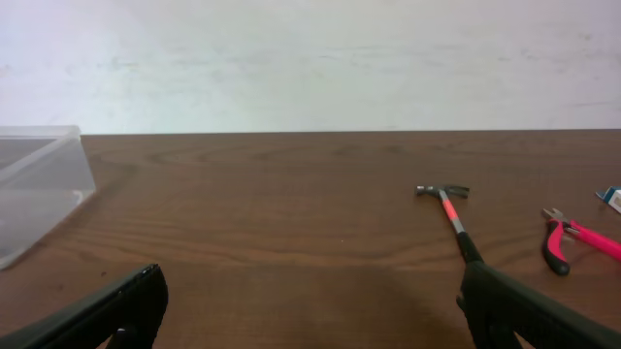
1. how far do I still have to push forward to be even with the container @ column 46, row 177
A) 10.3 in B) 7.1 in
A
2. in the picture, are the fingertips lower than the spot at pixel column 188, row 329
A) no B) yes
A
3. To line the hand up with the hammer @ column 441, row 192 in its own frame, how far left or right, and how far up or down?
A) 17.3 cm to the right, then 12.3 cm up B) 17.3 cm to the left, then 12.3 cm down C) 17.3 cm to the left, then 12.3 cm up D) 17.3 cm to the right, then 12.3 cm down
D
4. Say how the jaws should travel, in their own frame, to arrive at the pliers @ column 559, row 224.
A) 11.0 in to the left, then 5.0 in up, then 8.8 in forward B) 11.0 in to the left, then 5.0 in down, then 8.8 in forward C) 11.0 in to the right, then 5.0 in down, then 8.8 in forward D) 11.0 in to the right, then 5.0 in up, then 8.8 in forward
C
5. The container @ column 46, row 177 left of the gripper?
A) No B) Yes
B
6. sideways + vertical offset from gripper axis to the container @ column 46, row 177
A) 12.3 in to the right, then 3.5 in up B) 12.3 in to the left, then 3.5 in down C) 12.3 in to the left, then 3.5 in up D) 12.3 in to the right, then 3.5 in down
B
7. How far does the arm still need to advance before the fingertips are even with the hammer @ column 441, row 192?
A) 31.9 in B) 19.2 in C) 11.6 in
C
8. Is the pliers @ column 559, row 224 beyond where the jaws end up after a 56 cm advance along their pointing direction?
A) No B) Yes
A
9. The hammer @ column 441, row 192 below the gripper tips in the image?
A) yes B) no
B
